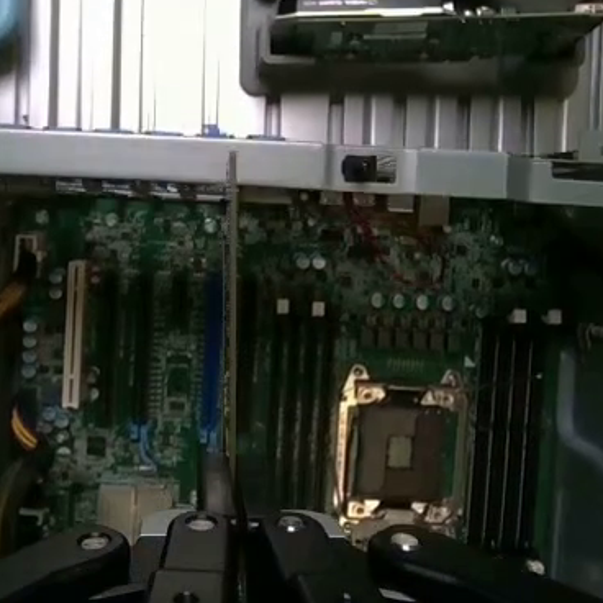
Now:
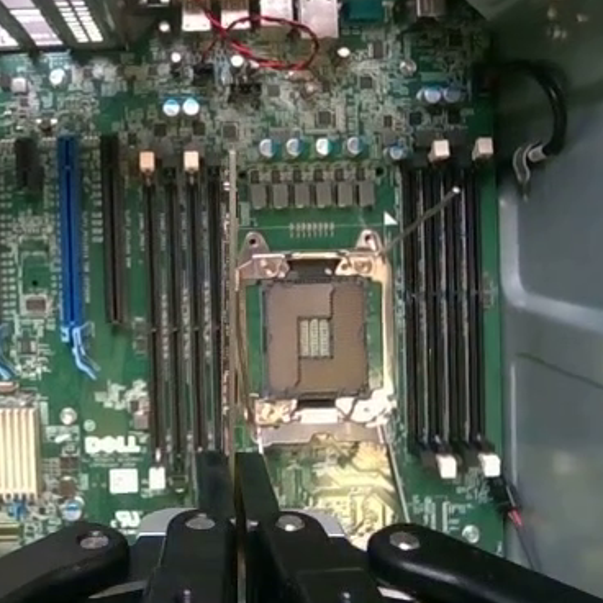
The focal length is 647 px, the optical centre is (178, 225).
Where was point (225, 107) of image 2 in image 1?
[344, 260]
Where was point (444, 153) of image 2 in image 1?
[522, 320]
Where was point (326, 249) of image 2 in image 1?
[416, 383]
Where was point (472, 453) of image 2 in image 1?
[520, 558]
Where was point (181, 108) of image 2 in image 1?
[311, 263]
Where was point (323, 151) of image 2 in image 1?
[422, 307]
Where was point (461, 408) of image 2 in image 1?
[513, 520]
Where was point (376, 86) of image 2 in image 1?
[468, 253]
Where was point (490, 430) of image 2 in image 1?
[537, 538]
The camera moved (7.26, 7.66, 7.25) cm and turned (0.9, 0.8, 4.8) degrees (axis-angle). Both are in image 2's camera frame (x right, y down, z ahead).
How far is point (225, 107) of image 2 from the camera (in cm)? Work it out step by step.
Match in image 1: (344, 260)
Lens distortion: small
Without the rotation = (344, 260) rotated by (-0.9, -0.8, -4.8) degrees = (337, 256)
Disparity in y = 256 − 107 = 149 px
Pixels from centre = 256 − 225 = 31 px
Depth = (focal length × move down − pixels from centre × move ahead) / disparity = (647 × 7.66 − 31 × 7.25) / 149 = (4956.02 − 224.75) / 149 = 4731.27 / 149 = 31.8 cm
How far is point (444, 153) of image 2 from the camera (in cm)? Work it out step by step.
Match in image 1: (522, 320)
Lens distortion: small
Without the rotation = (522, 320) rotated by (-0.9, -0.8, -4.8) degrees = (518, 301)
Disparity in y = 301 − 153 = 148 px
Pixels from centre = 301 − 225 = 76 px
Depth = (focal length × move down − pixels from centre × move ahead) / disparity = (647 × 7.66 − 76 × 7.25) / 148 = (4956.02 − 551) / 148 = 4405.02 / 148 = 29.8 cm
